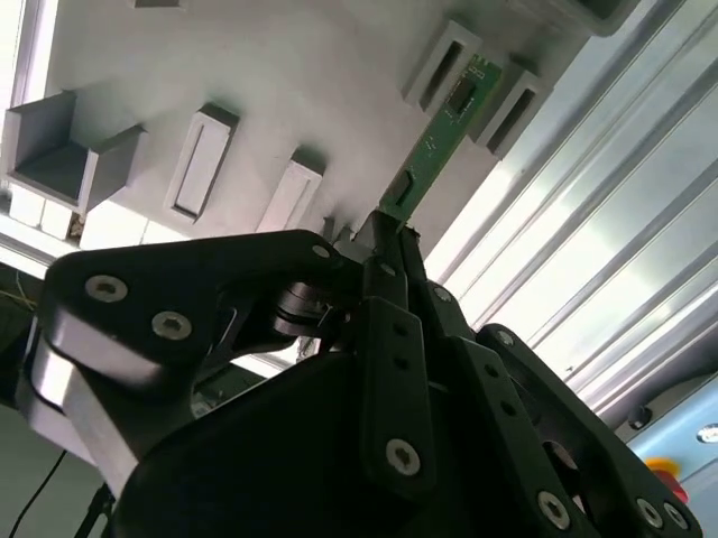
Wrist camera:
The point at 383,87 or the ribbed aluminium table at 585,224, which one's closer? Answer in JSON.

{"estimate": "point at 383,87"}

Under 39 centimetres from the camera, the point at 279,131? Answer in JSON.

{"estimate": true}

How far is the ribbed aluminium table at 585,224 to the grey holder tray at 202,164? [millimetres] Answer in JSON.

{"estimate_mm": 204}

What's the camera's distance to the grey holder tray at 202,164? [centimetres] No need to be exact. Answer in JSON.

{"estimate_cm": 21}

